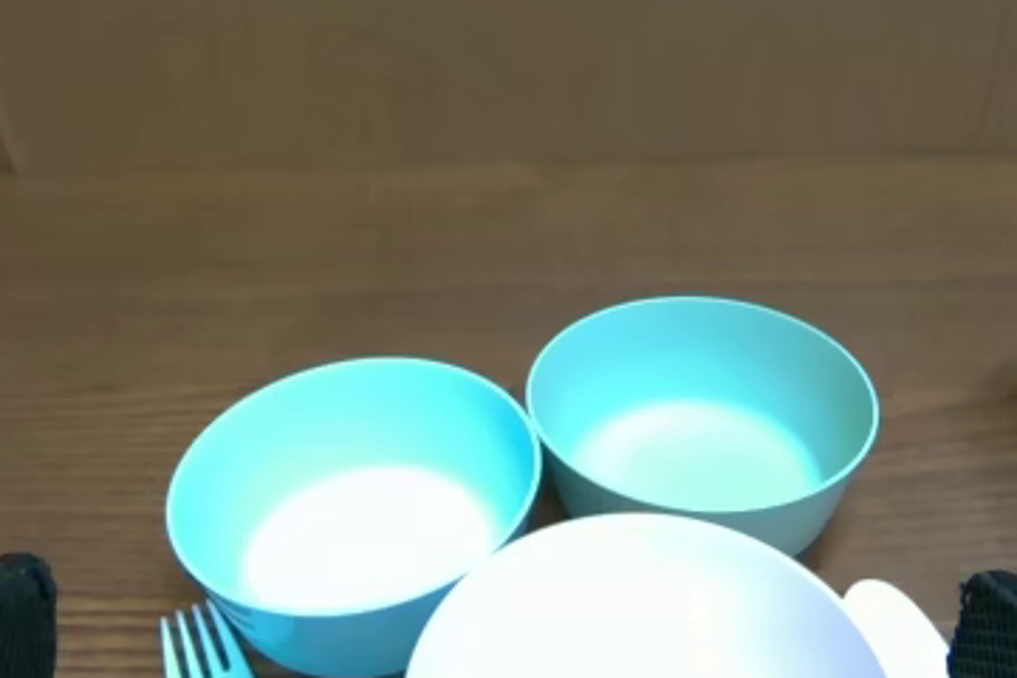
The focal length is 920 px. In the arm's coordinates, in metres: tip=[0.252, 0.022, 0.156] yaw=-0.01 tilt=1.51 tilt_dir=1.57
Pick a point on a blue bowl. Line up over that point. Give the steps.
Blue bowl: at (354, 484)
Where the gripper would land: below the image
Offset right in the image ≈ -0.067 m
Offset up in the image ≈ 0.195 m
Image right, in the arm's axes = (cos(yaw), sin(yaw)) = (cos(-0.01), sin(-0.01)) = (1.000, -0.010)
Image up, in the arm's axes = (-sin(yaw), cos(yaw)) = (0.010, 1.000)
Move = offset right × image right + offset up × image up = -0.067 × (1.000, -0.010) + 0.195 × (0.010, 1.000) = (-0.065, 0.196) m
Goal = tip + move = (0.252, 0.022) + (-0.065, 0.196) = (0.187, 0.218) m
Distance to move = √((-0.065)² + 0.196²) = 0.206 m
Lined up before the move (within 0.02 m)? 0.206 ≥ 0.02, so no
